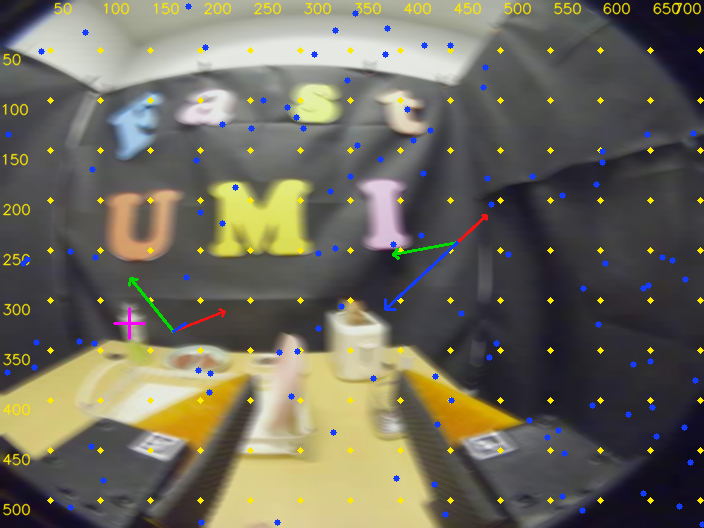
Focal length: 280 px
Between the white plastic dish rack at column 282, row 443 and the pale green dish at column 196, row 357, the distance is 21.2 in.
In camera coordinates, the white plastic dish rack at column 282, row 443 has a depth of 12.8 in.
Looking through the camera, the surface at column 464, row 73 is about 35.7 in away.
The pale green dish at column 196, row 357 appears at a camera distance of 28.2 in.
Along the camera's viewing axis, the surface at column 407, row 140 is 41.4 in out.
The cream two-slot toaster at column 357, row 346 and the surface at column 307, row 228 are 20.4 in apart.
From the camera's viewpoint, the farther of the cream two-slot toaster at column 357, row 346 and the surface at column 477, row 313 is the surface at column 477, row 313.
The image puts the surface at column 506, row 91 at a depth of 27.8 in.
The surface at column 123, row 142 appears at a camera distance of 30.0 in.
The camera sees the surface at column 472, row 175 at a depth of 42.2 in.
